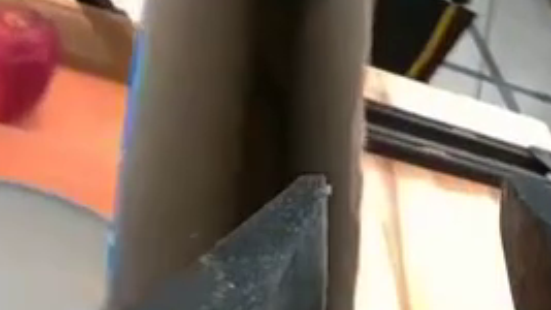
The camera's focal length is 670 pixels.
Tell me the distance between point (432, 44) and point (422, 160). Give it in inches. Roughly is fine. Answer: 36 in
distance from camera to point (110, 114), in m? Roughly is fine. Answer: 0.60 m
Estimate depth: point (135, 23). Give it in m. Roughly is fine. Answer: 0.62 m
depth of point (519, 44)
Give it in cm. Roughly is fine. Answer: 335 cm
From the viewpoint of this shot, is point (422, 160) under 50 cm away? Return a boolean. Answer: false
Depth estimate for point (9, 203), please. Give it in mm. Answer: 483 mm
